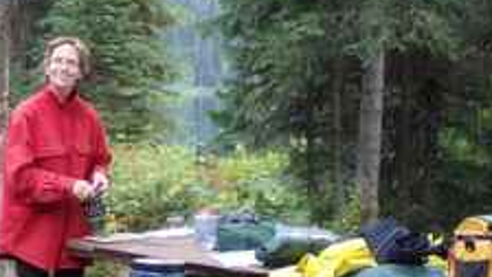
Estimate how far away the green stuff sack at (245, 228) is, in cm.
593.4
